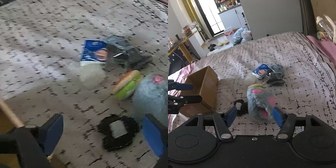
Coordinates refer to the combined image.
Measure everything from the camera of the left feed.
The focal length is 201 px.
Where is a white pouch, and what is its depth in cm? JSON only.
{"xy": [91, 74], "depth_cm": 36.2}
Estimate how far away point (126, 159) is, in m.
0.284
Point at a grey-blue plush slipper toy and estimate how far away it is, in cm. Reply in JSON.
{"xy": [160, 99], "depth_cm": 27.7}
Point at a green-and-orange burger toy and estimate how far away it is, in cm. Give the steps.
Position in the image: (128, 84)
Edge pixels: (117, 99), (136, 70)
Size in pixels = √((136 - 117)² + (99 - 70)²) = 35 px
Actual size ≈ 5.7 cm
Depth = focal length × actual size / size in pixels = 201 × 5.7 / 35 = 32.7 cm
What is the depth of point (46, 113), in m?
0.332
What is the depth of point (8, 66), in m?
0.416
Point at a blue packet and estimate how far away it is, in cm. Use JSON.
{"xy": [93, 53], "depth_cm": 40.9}
